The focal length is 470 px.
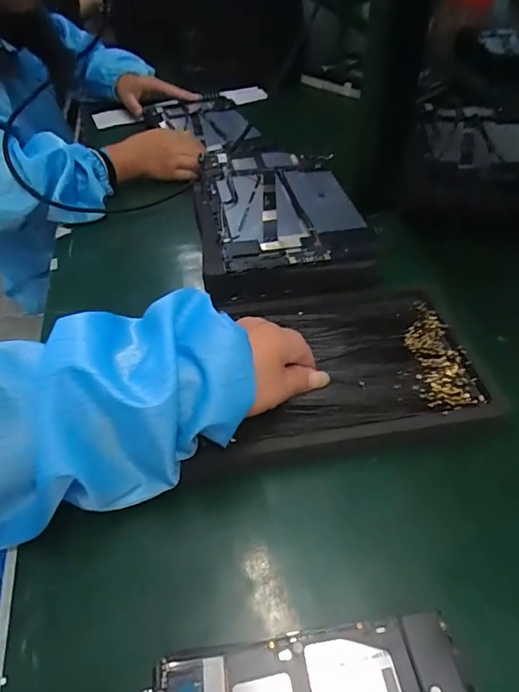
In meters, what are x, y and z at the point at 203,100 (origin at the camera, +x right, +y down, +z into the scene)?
(-0.095, -0.420, 0.801)

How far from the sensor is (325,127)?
728mm

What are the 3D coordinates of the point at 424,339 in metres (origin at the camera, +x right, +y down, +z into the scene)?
(0.139, -0.006, 0.394)

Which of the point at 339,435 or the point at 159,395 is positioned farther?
the point at 339,435

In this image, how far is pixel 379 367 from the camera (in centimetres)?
37.9

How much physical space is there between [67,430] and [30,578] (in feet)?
0.322

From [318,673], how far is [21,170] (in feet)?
1.898

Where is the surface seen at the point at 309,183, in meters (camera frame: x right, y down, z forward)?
(0.056, -0.181, 0.525)

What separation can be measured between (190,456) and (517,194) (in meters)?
0.496

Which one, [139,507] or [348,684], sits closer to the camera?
[348,684]

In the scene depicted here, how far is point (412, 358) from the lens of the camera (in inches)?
14.98

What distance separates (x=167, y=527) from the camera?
30.5 cm

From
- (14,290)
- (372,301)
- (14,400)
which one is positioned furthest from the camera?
(14,290)

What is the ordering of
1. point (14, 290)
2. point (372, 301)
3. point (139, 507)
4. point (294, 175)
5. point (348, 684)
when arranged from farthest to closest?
1. point (14, 290)
2. point (294, 175)
3. point (372, 301)
4. point (139, 507)
5. point (348, 684)

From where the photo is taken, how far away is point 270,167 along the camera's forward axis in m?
0.548

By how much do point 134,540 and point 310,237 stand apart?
297 mm

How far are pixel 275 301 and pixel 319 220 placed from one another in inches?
3.88

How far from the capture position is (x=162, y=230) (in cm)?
58.6

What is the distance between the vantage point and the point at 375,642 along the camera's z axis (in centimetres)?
23.9

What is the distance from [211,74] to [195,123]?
1.153ft

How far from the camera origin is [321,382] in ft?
1.191

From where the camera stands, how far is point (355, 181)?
1.894 ft
